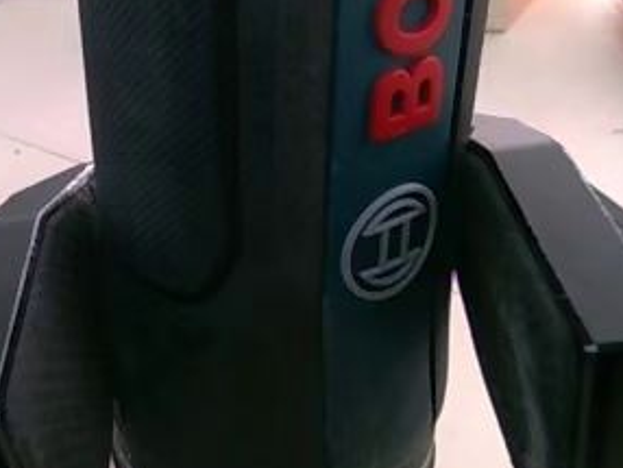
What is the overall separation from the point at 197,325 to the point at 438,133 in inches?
1.06

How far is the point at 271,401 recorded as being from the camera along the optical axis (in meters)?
0.081

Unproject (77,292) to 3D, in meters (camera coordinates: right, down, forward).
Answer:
(-0.022, 0.006, 0.079)

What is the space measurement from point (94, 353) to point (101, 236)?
0.011 meters

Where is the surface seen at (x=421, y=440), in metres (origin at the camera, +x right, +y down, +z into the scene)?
(0.011, 0.022, 0.095)

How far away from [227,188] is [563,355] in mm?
28

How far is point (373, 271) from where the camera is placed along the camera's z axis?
7.7cm

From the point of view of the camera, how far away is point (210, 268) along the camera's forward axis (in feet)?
0.241

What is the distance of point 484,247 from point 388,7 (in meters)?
0.025

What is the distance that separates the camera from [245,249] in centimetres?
7.2

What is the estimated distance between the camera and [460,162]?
0.263 feet

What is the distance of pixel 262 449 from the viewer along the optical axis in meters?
0.084

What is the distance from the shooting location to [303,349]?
0.078 metres

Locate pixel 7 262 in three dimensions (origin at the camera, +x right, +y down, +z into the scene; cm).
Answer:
(-2.7, 0.3, 7.2)

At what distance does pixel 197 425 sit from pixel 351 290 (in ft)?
0.070

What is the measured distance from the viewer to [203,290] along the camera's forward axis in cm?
7.5

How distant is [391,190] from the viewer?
0.074m
